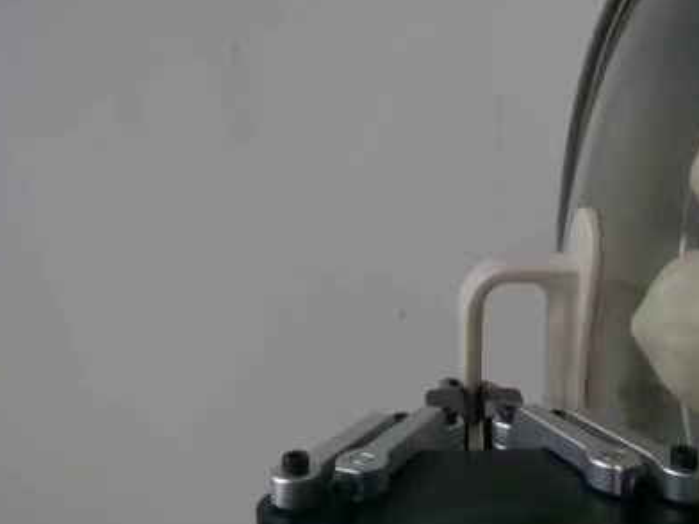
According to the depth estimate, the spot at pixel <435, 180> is 501 mm from the camera.
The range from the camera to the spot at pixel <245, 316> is 550 mm.
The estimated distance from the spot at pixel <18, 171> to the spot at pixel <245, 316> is 232 mm.
